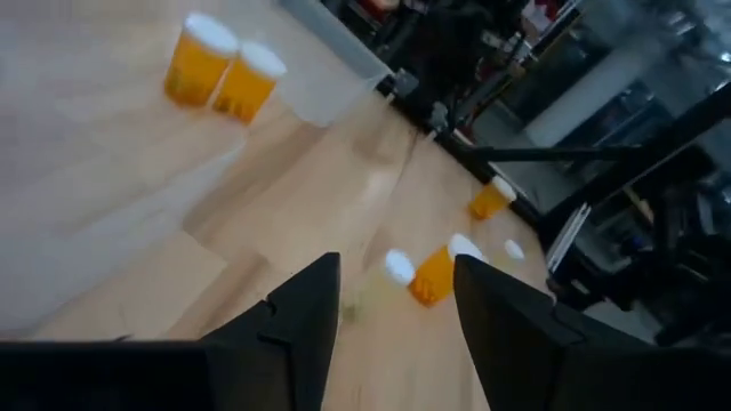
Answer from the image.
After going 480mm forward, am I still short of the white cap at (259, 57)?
No
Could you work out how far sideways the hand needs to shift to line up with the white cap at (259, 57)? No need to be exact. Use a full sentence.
The lateral offset of the white cap at (259, 57) from the gripper fingertips is 11cm left.
